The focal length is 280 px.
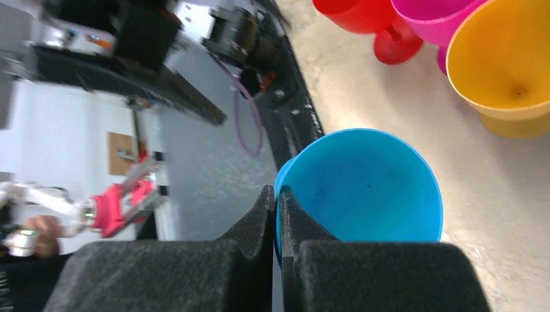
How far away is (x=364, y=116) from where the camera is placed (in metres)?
0.430

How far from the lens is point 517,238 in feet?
0.984

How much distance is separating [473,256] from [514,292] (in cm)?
4.7

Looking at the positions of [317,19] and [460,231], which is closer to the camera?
[460,231]

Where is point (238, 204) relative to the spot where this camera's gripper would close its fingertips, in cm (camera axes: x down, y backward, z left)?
(7.6, -44.1, 8.6)

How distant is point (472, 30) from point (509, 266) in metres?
0.254

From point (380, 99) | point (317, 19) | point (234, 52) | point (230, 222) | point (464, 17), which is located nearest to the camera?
point (464, 17)

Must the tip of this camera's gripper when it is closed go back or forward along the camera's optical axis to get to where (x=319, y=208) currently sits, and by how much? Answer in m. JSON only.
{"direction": "forward", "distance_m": 0.025}

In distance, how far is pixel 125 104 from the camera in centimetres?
303.5

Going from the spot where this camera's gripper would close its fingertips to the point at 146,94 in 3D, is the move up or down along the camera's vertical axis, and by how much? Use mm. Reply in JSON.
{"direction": "up", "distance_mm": 62}

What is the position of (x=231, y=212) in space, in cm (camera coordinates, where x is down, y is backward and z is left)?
(11.1, -60.1, 10.3)

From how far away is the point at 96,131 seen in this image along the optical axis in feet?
8.593

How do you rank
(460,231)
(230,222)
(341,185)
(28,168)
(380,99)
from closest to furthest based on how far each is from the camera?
(341,185) → (460,231) → (380,99) → (230,222) → (28,168)

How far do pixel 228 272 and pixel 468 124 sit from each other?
1.276 feet

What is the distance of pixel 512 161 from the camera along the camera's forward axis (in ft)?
1.011

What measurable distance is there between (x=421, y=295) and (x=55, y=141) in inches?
116.33

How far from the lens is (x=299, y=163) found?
14.8cm

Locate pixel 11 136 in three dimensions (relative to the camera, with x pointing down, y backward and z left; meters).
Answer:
(-0.180, -2.109, 2.033)

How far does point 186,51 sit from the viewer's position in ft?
2.606

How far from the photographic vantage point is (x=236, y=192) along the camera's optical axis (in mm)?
599

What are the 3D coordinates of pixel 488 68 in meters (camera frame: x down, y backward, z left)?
(-0.079, -0.240, -0.180)

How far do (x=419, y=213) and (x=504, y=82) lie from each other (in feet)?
0.673

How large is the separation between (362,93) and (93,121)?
292.7 cm

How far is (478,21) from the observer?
20.4 cm

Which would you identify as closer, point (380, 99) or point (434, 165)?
point (434, 165)

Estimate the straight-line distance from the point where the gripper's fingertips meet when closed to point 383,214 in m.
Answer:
0.064

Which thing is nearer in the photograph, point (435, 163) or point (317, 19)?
point (435, 163)
